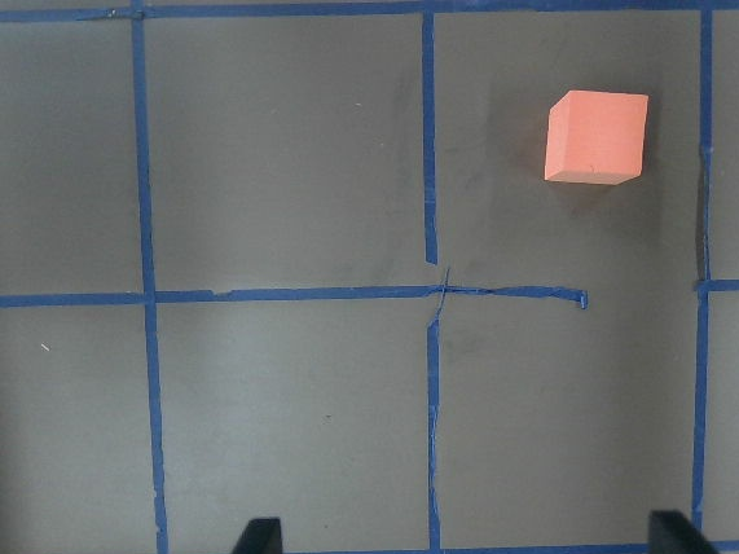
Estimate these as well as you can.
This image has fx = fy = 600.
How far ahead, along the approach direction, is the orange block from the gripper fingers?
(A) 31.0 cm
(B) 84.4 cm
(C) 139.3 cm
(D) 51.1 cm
A
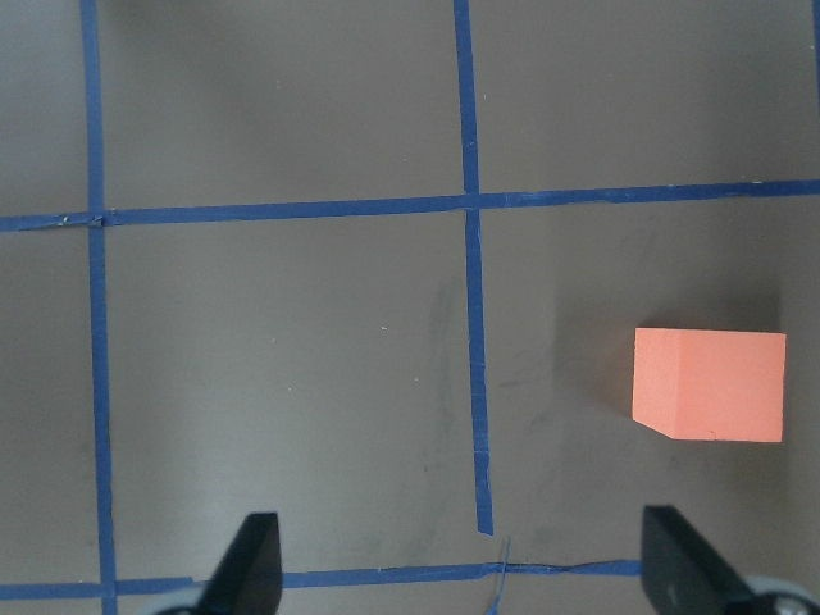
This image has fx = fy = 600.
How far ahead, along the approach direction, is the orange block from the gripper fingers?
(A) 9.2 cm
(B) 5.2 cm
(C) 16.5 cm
C
